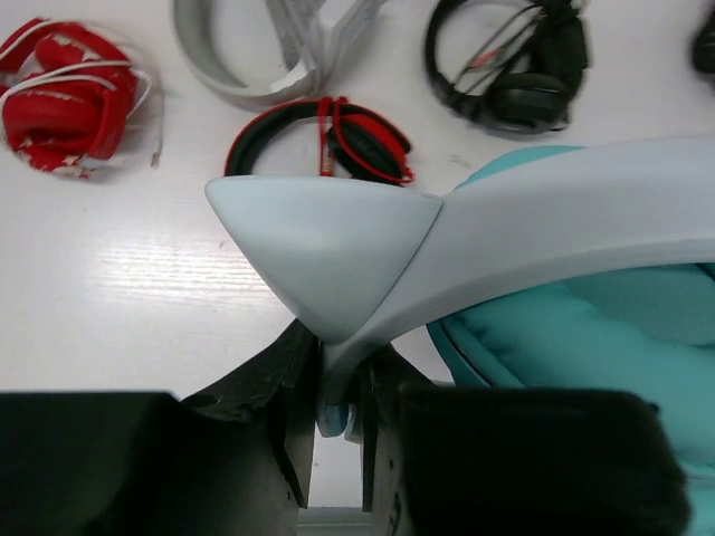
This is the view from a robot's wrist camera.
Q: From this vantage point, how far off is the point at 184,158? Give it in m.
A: 0.458 m
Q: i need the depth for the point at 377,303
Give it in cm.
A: 9.6 cm
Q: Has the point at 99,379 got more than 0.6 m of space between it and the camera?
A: No
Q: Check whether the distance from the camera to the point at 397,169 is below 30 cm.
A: No
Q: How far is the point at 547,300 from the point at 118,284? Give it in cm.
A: 45.4 cm
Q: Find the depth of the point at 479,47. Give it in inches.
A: 19.6 in
